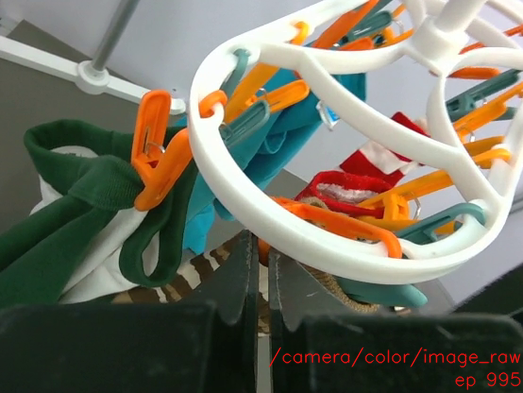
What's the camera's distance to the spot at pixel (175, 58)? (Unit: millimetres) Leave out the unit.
711
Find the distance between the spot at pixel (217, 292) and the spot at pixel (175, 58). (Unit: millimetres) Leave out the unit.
707
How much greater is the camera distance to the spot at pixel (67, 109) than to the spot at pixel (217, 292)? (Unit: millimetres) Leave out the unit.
537
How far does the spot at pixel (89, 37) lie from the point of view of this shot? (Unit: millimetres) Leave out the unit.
680
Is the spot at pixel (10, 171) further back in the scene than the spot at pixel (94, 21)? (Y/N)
N.
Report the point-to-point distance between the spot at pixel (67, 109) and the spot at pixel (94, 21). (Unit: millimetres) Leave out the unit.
172
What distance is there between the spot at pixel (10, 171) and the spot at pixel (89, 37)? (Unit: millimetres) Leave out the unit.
307
